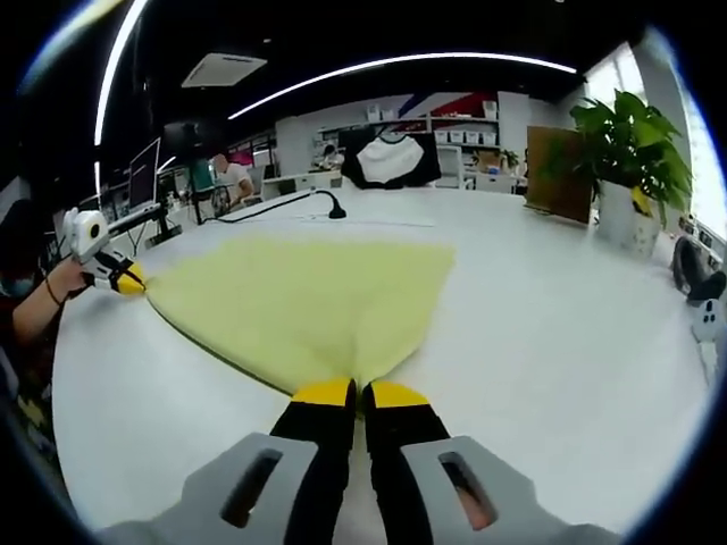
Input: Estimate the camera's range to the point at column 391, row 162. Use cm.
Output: 102.1
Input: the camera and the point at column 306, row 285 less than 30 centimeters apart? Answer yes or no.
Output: yes
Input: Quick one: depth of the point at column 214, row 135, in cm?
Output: 169.3
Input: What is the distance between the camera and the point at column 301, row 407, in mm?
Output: 79
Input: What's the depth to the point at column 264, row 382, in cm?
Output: 13.1
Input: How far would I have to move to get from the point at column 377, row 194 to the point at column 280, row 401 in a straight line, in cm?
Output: 77.6
